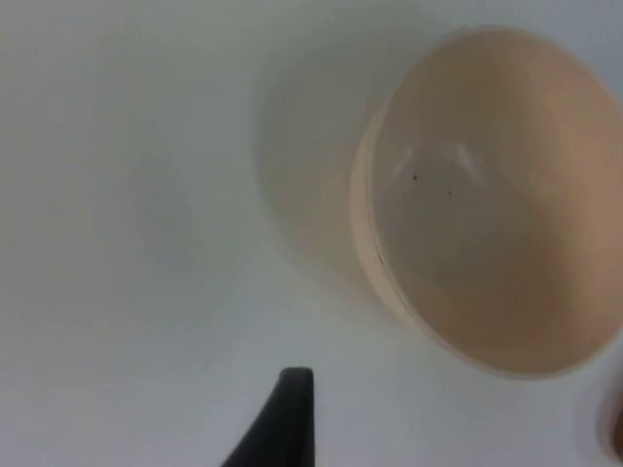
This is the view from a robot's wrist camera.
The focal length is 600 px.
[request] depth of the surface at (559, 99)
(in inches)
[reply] 10.8
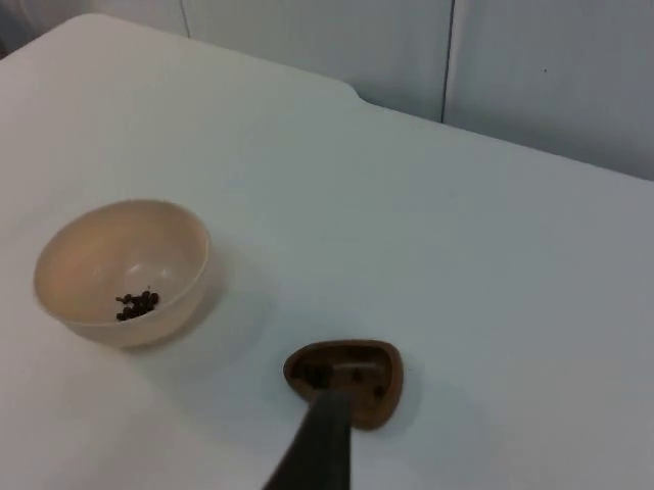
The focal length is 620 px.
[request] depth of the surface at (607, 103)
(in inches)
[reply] 25.6
